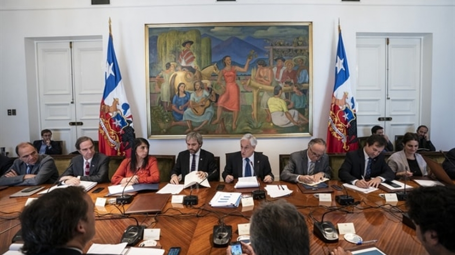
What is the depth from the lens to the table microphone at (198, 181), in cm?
201.4
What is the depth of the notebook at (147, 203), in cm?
199.7
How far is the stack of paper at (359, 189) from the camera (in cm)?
231.2
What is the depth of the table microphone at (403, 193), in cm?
203.3
